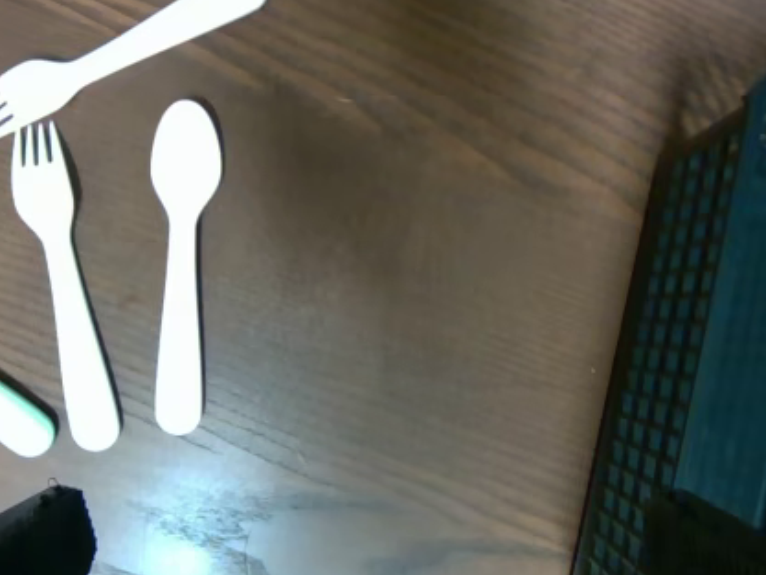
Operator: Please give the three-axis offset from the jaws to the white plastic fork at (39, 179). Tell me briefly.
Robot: 155 mm left, 3 mm up and 214 mm forward, relative to the hand.
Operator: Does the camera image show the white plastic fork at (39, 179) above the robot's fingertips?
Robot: Yes.
